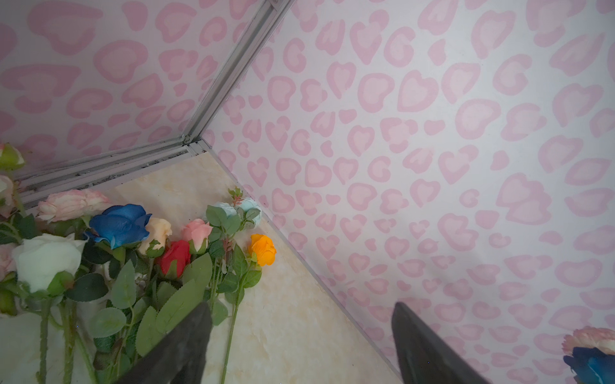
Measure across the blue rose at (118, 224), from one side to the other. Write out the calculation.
Actual size ≈ 4.8 cm
Opposite edges: (114, 206), (124, 244)
Size in pixels = √((124 − 114)² + (244 − 206)²) = 39 px
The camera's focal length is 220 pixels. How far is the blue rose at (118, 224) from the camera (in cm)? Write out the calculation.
Distance = focal length × actual size / size in pixels = 220 × 4.8 / 39 = 27.1 cm
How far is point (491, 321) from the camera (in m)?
0.550
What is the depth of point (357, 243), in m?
0.586
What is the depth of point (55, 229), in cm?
25.7
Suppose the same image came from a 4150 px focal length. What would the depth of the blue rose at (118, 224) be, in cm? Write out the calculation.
Distance = focal length × actual size / size in pixels = 4150 × 4.8 / 39 = 510.8 cm
